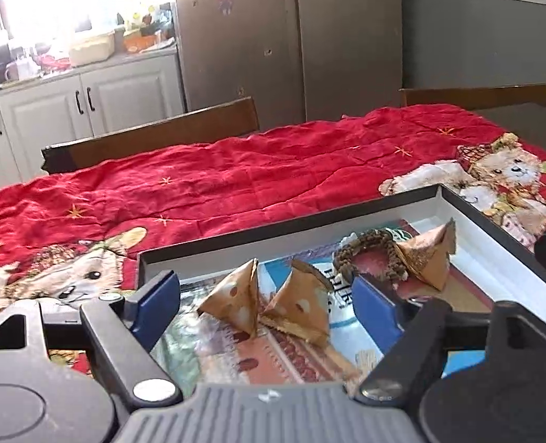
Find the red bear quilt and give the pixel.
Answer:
(223, 176)

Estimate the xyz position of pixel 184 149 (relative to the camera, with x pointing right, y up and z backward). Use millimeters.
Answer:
(-137, 110, -587)

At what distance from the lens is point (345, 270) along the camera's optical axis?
12.68 inches

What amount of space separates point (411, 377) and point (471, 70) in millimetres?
1459

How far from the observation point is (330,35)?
1.370m

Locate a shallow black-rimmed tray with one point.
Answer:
[291, 226]

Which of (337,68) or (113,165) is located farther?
(337,68)

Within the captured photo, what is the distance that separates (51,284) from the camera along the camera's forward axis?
0.360 meters

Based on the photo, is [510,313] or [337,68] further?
[337,68]

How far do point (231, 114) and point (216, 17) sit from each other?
678 millimetres

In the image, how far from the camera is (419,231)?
0.384 meters

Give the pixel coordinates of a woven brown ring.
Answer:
(359, 255)

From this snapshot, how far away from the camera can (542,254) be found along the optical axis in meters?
0.154

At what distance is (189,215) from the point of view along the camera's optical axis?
457 mm

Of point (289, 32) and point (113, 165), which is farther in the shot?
point (289, 32)

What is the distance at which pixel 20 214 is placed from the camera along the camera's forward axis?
1.549ft

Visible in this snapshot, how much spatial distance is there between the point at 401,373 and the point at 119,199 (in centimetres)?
48.3

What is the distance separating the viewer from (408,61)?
1548 mm

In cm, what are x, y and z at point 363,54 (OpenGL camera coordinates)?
(36.8, 66.8, -144.4)

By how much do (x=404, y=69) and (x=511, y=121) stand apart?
3.450ft
